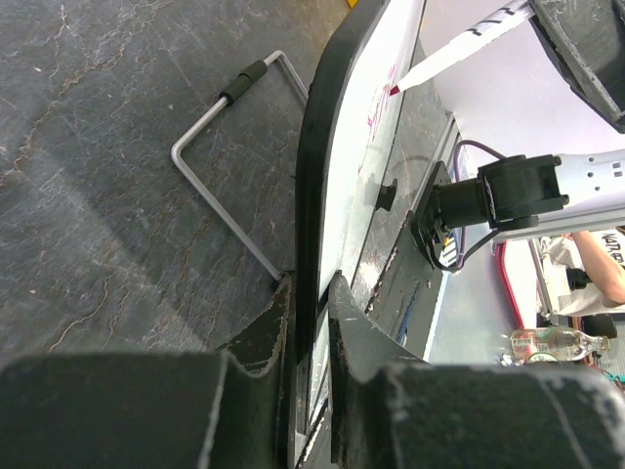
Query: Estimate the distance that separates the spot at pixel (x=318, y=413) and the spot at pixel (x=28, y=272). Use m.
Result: I'd say 0.200 meters.
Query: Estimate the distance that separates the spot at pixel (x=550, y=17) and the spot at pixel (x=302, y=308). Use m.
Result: I'd say 0.161 meters.
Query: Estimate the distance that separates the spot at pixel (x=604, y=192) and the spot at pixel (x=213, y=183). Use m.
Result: I'd say 0.443 meters.
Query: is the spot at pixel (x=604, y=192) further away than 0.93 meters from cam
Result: No
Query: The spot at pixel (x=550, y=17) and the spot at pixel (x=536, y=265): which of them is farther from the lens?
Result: Probably the spot at pixel (x=536, y=265).
